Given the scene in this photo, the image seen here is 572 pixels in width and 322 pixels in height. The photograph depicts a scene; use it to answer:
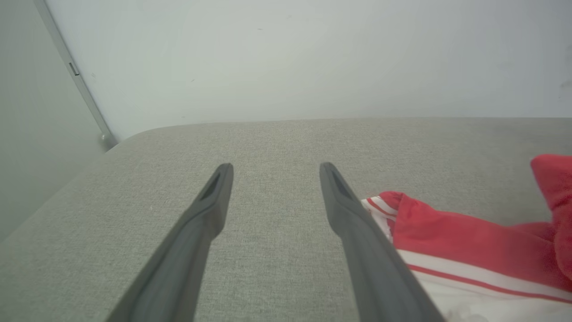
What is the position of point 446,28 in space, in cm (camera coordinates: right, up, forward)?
(38.7, 30.0, 51.5)

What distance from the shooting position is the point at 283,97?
63.3 cm

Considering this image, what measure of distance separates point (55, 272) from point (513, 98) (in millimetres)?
996

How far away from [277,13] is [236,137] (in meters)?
0.334

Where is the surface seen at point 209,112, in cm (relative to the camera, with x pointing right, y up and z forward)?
(-23.6, 12.5, 67.4)

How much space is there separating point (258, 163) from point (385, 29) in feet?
1.541

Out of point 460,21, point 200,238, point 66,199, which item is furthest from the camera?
point 460,21

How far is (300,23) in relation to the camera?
1.735 feet

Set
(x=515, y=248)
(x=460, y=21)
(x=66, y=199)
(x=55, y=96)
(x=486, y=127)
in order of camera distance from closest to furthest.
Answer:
(x=515, y=248) → (x=66, y=199) → (x=486, y=127) → (x=460, y=21) → (x=55, y=96)

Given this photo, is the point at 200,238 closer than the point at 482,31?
Yes

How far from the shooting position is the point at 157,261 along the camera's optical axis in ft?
0.204

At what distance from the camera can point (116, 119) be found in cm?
70.8

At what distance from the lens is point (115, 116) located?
0.704 meters

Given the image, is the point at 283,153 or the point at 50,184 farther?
the point at 50,184

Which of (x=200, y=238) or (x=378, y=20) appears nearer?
(x=200, y=238)

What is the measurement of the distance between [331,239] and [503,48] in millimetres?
693

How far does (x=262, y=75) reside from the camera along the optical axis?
602 millimetres

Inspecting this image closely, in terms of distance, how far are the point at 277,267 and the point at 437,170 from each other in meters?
0.234

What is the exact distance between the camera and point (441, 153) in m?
0.310

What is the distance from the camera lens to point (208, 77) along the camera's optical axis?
61.5 centimetres

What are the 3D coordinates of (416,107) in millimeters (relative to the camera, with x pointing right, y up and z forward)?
(374, 130, 624)

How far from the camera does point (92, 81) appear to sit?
637mm

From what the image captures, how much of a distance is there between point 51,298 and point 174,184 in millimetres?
155
